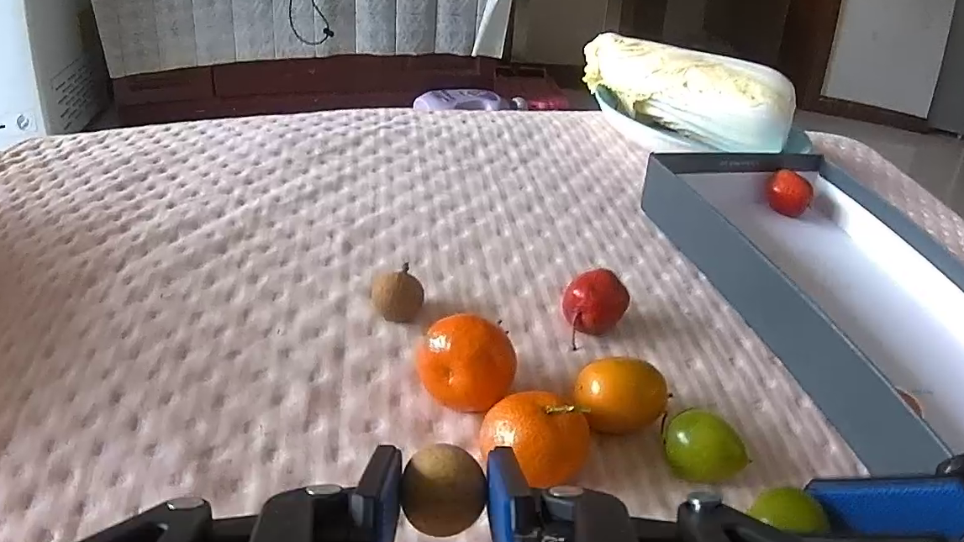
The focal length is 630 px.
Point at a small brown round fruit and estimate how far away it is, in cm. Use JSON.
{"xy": [442, 489], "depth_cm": 13.9}
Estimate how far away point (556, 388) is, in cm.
27.5
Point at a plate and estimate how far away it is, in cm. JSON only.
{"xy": [624, 120], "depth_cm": 47.1}
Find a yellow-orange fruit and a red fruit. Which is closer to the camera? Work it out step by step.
Yellow-orange fruit: pixel (618, 394), depth ≈ 24.1 cm
Red fruit: pixel (595, 302), depth ≈ 29.2 cm
Compare the depths: 24.1 < 29.2
Closer to the camera: yellow-orange fruit
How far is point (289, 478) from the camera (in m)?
0.230
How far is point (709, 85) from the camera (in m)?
0.472
